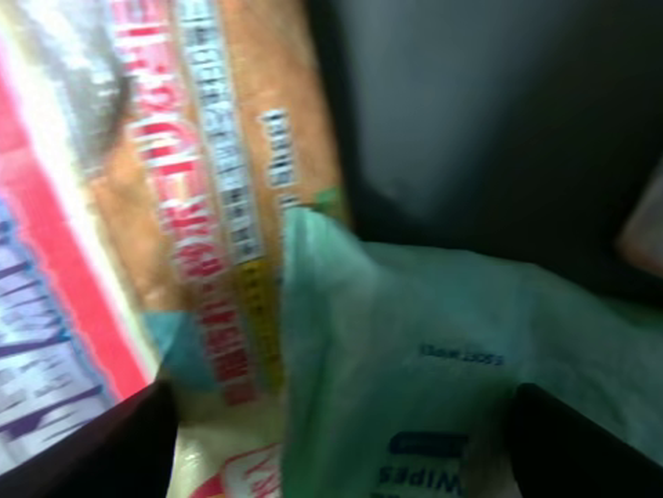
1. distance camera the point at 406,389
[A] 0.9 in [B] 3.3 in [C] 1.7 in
B
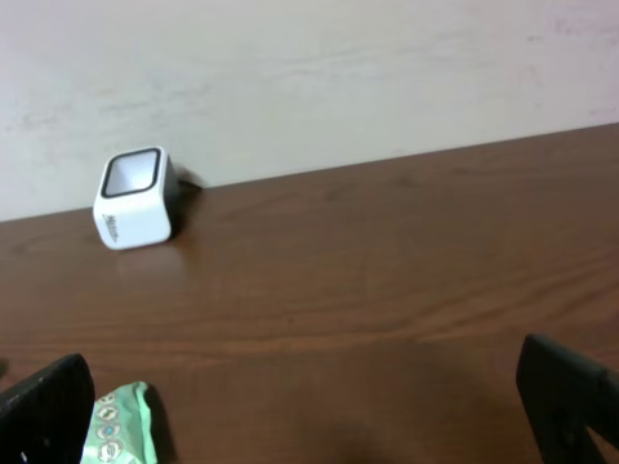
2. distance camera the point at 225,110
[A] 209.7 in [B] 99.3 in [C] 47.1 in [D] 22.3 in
D
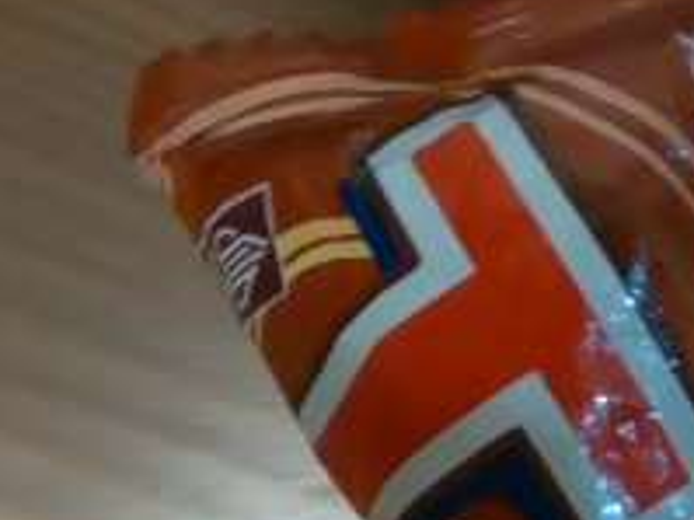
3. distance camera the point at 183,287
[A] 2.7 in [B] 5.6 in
B
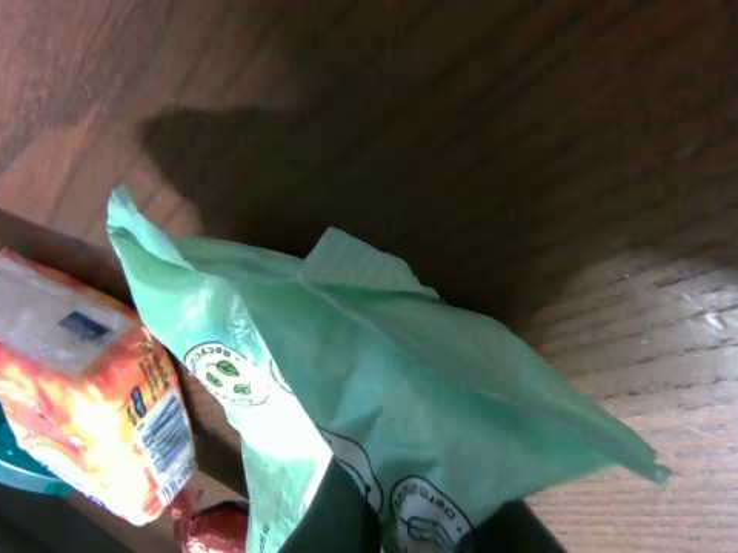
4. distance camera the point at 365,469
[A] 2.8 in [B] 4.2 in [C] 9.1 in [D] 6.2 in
A
